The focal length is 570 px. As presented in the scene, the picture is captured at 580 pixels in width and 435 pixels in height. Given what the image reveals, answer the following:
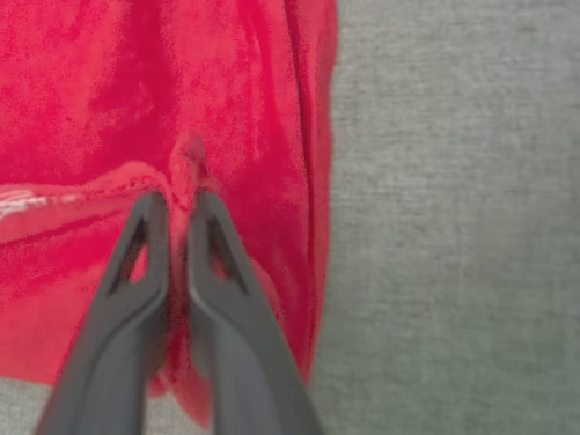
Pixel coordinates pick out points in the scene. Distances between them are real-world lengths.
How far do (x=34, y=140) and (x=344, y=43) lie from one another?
0.300ft

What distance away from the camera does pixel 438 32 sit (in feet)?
0.483

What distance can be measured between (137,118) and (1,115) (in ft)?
0.152

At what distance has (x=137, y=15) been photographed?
0.152 metres

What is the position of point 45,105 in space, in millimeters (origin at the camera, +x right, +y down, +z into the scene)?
(-71, -33, 155)

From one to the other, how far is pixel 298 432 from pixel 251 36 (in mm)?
110

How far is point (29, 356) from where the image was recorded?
14.7 cm

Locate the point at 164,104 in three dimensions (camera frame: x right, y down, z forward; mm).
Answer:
(-34, -31, 151)

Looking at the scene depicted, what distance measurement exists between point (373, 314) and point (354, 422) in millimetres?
25

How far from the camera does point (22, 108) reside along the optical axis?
15.7 cm

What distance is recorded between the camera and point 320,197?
0.142m

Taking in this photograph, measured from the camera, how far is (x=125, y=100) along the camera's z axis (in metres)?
0.150

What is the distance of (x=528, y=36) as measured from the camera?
145mm

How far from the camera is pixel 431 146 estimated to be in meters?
0.143

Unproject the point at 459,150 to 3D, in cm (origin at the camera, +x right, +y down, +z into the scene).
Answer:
(3.9, -1.6, 14.3)

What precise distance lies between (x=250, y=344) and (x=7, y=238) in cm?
9.8

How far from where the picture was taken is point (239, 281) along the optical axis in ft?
0.278

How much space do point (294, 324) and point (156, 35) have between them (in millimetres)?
87
